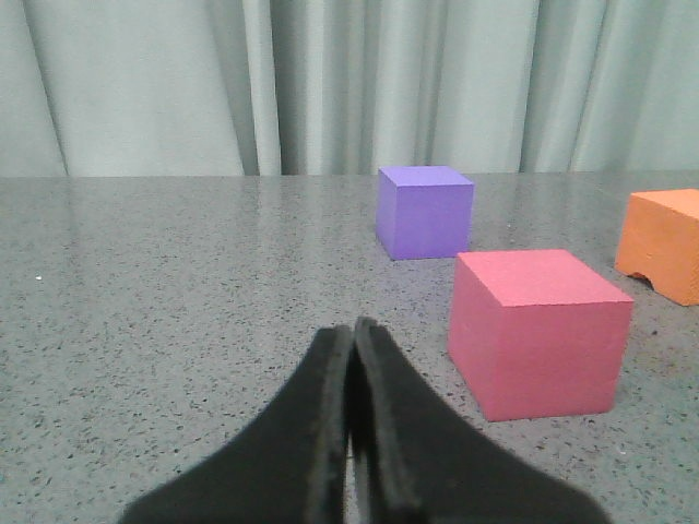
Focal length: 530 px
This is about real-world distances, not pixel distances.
range pixel [311, 416] to pixel [215, 273] - 31.7 cm
pixel [353, 298] z distance from camera - 35.1 cm
camera distance difference pixel [592, 406] vs pixel [311, 416] - 16.8 cm
pixel [215, 273] depth from viewpoint - 38.3 cm
